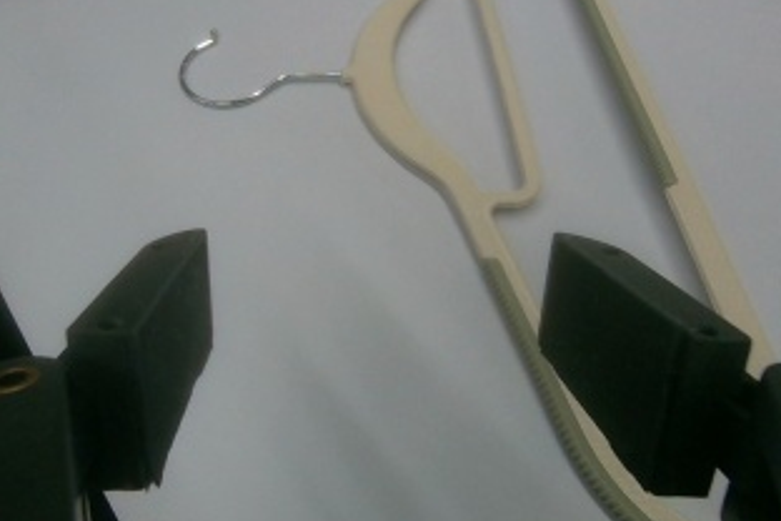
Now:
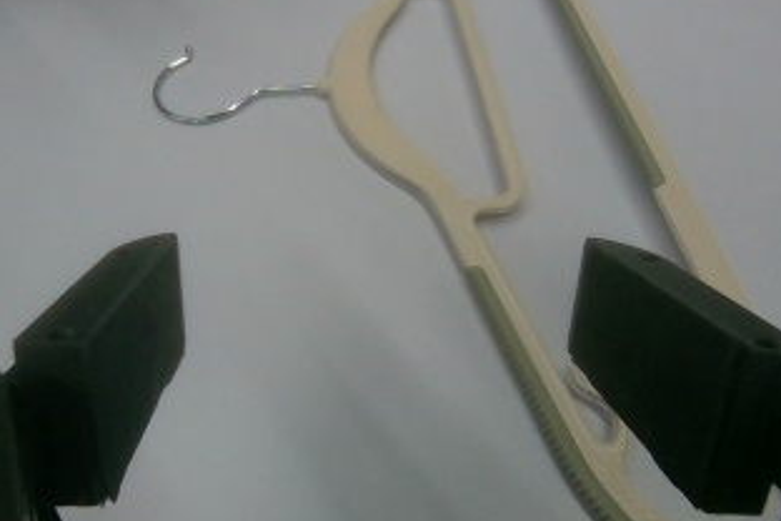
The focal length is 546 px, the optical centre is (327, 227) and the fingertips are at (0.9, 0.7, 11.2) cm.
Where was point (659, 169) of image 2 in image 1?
[671, 168]
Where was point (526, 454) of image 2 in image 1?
[535, 440]
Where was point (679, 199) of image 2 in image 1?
[689, 199]
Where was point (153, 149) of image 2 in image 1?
[179, 131]
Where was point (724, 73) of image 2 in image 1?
[739, 75]
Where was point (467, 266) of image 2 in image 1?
[484, 258]
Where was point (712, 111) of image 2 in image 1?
[725, 112]
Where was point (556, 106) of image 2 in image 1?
[574, 103]
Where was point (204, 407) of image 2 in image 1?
[228, 393]
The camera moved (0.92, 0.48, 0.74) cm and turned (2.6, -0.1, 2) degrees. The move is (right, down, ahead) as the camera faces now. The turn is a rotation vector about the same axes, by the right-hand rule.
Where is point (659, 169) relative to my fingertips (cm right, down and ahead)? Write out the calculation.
In image 1: (671, 168)
Lens distortion: small, but the point shifts too little to triangulate reliably
Depth by eye ≈ 20.9 cm
Right of the camera = (x - centre x) * depth / focal length = (659 - 327) * 20.9 / 546 = 12.7 cm
Down from the camera = (y - centre y) * depth / focal length = (169 - 227) * 20.9 / 546 = -2.2 cm
From the fingertips = (right, down, depth) - fingertips = (12.7, -2.2, 20.9) - (0.9, 0.7, 11.2) = (11.8, -2.9, 9.7) cm
Between the fingers? no
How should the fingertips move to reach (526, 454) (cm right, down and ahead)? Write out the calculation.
In image 1: (535, 440)
Lens distortion: small
Without the rotation = (535, 440) rotated by (-2.6, 0.1, -2) degrees = (548, 462)
Disparity in x = 548 - 526 = 22 px
Pixels from centre = 548 - 327 = 221 px
Depth = (focal length * move right - pixels from centre * move ahead) / disparity = (546 * 0.92 - 221 * 0.74) / 22 = (502.32 - 163.54) / 22 = 338.78 / 22 = 15.4 cm
Right of the camera = (x - centre x) * depth / focal length = (526 - 327) * 15.4 / 546 = 5.6 cm
Down from the camera = (y - centre y) * depth / focal length = (454 - 227) * 15.4 / 546 = 6.4 cm
From the fingertips = (right, down, depth) - fingertips = (5.6, 6.4, 15.4) - (0.9, 0.7, 11.2) = (4.7, 5.7, 4.2) cm
Between the fingers? no
